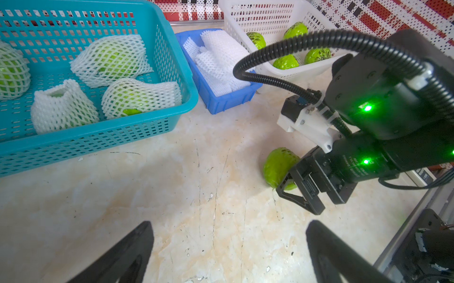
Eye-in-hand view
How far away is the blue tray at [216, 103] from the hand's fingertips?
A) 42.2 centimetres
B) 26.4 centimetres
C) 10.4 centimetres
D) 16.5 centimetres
B

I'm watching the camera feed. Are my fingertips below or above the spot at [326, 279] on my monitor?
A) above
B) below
A

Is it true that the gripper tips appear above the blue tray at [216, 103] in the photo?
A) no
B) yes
A

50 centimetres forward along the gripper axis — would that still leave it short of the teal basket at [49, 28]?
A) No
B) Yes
A

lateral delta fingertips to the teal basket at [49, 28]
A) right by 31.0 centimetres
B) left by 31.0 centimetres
B

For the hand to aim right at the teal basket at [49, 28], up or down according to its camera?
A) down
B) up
B

